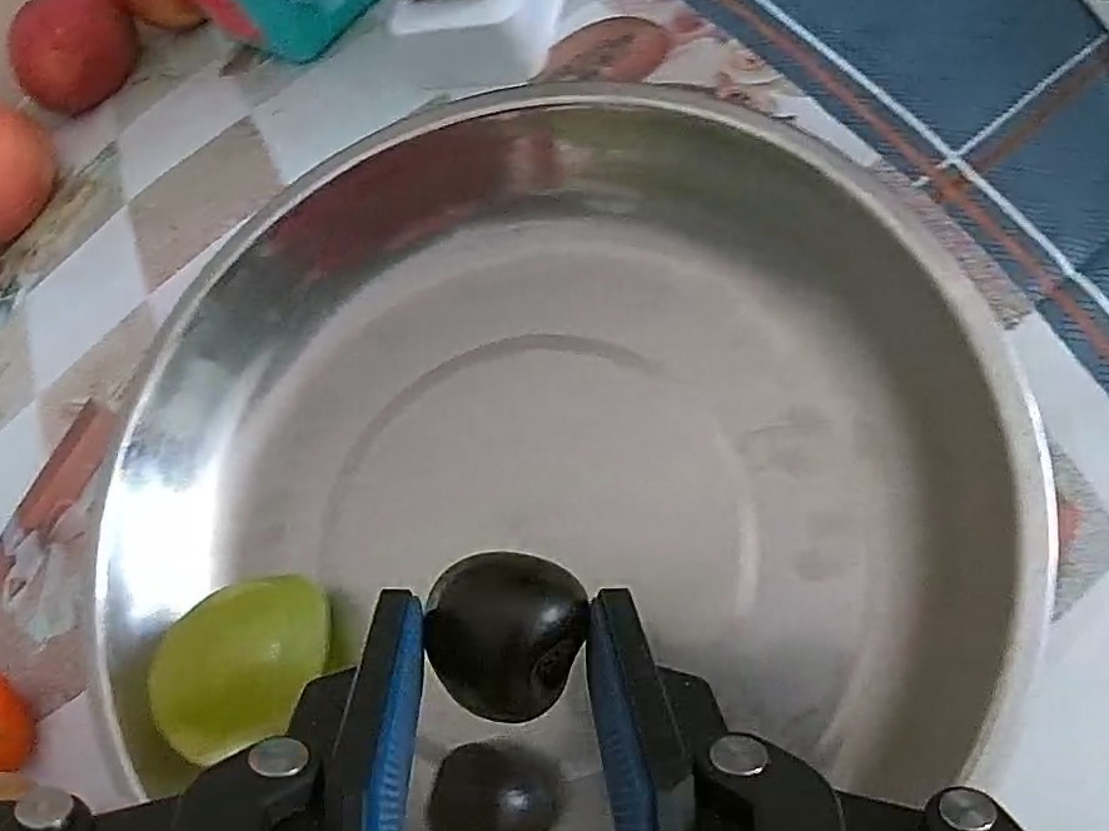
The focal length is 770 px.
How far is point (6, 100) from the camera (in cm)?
38.5
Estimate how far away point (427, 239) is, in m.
0.219
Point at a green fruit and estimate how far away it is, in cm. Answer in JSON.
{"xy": [238, 662], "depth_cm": 16.5}
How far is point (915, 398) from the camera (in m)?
0.151
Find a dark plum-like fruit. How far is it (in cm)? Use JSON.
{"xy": [506, 652], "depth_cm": 11.4}
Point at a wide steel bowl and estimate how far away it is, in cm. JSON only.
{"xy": [936, 255], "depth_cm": 14.1}
